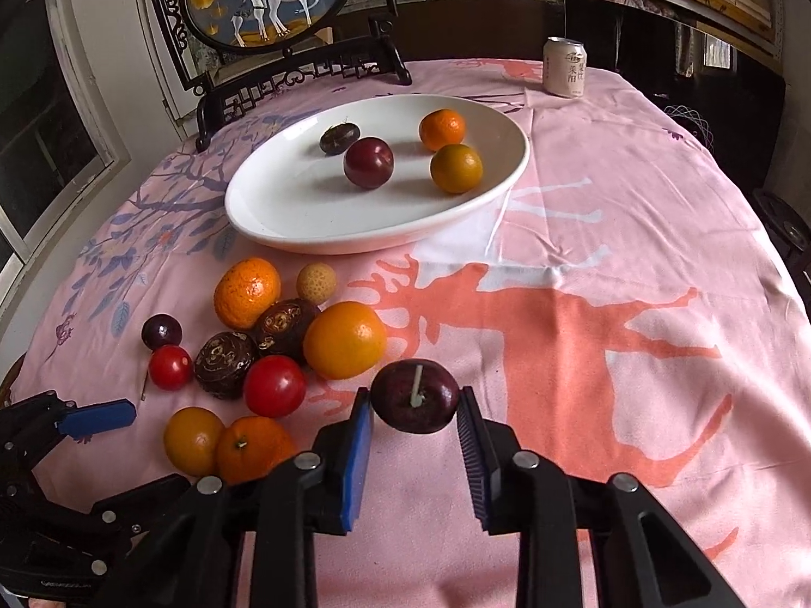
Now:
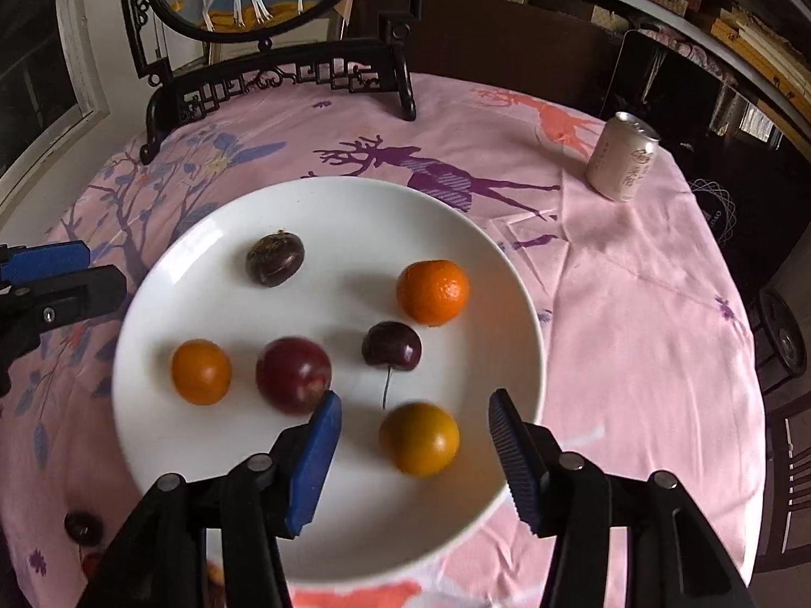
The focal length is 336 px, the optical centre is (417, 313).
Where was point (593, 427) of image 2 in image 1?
[581, 179]
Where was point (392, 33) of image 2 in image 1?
[380, 29]
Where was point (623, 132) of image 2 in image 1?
[556, 46]
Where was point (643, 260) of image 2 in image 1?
[593, 112]
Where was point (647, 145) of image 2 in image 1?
[575, 49]
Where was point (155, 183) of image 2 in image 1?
[218, 153]
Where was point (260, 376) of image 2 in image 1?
[347, 159]
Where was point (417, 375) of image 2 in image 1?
hidden
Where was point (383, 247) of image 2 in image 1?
[410, 125]
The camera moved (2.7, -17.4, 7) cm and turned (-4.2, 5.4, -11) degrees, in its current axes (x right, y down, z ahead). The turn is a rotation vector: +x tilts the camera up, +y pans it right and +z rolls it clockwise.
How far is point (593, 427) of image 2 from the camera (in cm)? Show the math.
In image 1: (581, 179)
Lens distortion: too large to triangulate
Estimated depth ≈ 17.7 cm
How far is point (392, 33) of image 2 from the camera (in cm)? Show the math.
In image 1: (380, 29)
Lens distortion: too large to triangulate
Estimated depth ≈ 31.6 cm
